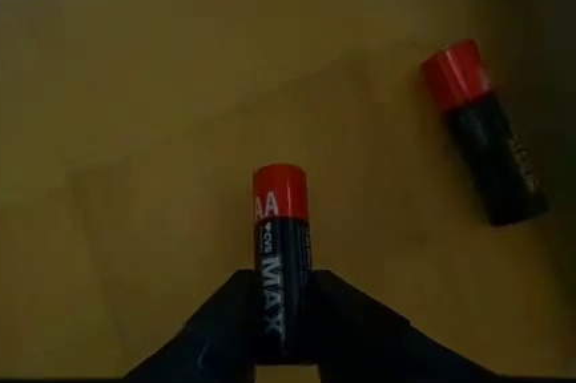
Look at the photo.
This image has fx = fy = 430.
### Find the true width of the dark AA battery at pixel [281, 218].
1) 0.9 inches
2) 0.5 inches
2)

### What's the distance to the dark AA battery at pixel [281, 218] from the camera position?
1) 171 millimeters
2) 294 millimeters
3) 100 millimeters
3)

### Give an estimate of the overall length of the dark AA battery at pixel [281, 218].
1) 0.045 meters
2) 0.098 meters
1)

